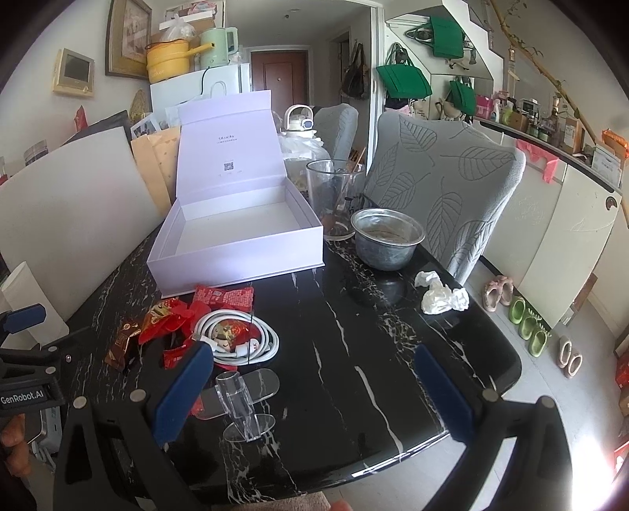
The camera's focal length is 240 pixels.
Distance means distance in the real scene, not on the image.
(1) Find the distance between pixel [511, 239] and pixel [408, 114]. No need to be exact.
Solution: approx. 129 centimetres
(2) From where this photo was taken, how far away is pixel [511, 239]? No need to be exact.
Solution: approx. 121 centimetres
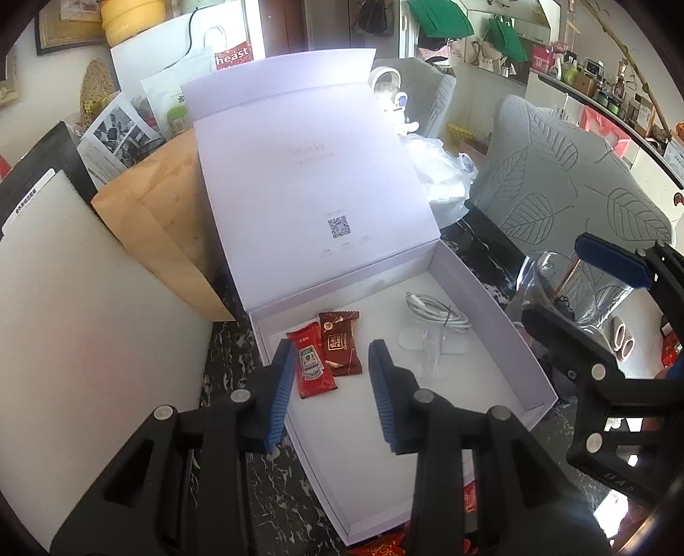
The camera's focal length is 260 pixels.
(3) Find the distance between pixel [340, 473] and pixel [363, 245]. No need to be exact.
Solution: approx. 22 centimetres
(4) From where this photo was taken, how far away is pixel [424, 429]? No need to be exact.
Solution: approx. 6 centimetres
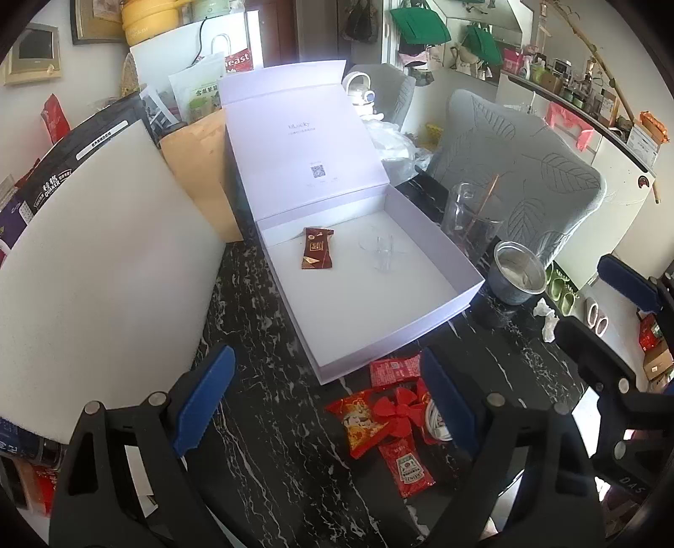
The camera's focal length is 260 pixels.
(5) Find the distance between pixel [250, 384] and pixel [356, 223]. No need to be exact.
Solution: approx. 29 centimetres
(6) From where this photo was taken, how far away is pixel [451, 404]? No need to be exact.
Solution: approx. 8 centimetres
